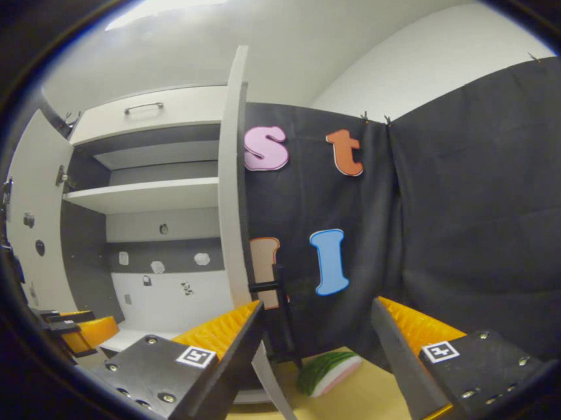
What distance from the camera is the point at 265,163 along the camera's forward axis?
83.8cm

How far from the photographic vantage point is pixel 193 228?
646 millimetres

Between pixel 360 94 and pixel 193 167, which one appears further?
pixel 360 94

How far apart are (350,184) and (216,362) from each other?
3.092ft

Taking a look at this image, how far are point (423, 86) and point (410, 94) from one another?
120 millimetres

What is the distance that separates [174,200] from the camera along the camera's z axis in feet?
1.721

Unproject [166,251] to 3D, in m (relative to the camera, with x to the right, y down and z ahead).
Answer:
(-0.381, 0.148, 0.608)

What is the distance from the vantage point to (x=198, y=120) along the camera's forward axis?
16.66 inches

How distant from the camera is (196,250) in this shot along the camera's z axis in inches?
25.03

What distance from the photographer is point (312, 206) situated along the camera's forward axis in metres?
0.860

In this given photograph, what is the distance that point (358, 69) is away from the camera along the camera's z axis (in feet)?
4.817

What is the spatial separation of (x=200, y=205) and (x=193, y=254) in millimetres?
183

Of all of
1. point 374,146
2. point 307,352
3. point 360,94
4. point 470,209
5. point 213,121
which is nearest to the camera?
point 213,121

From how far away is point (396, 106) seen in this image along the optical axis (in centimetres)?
110.7

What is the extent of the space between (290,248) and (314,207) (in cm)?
21.9

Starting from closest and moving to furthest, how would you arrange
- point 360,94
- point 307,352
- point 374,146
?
point 307,352
point 374,146
point 360,94

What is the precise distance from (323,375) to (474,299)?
67.8 centimetres

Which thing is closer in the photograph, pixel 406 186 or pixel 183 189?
pixel 183 189

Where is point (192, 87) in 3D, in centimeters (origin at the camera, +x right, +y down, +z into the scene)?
(-25.3, -36.7, 44.3)

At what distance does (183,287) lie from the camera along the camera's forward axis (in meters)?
0.600

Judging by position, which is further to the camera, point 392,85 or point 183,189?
point 392,85

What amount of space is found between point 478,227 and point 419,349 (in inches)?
32.53

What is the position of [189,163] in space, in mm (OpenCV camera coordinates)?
(-326, -182, 677)
